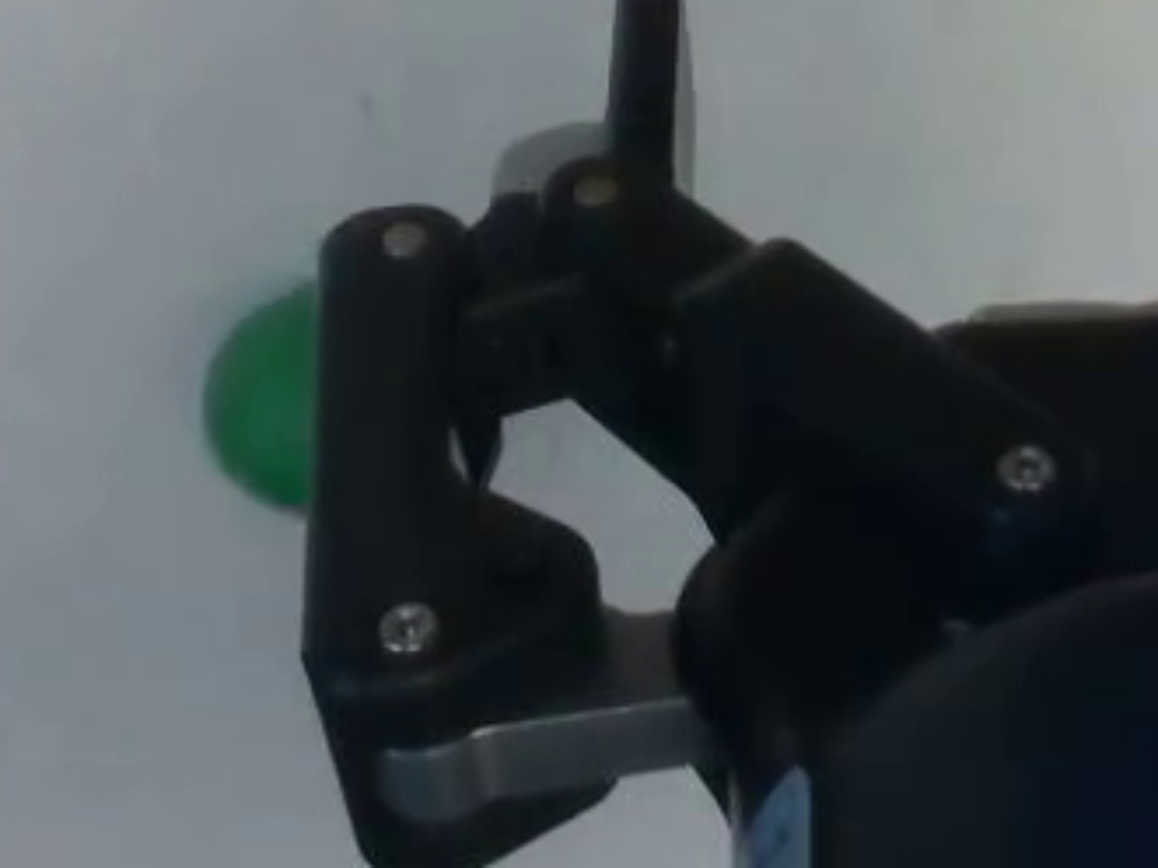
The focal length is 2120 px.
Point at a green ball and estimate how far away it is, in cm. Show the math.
Position in the image: (257, 407)
Edges: (256, 494), (262, 305)
Apparent span = √((262 - 256)² + (494 - 305)²) = 189 px
True span ≈ 3.7 cm
Depth = focal length × true span / apparent span = 2120 × 3.7 / 189 = 41.5 cm
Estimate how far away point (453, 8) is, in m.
0.392
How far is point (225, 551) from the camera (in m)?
0.463
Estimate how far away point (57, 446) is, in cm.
44.4
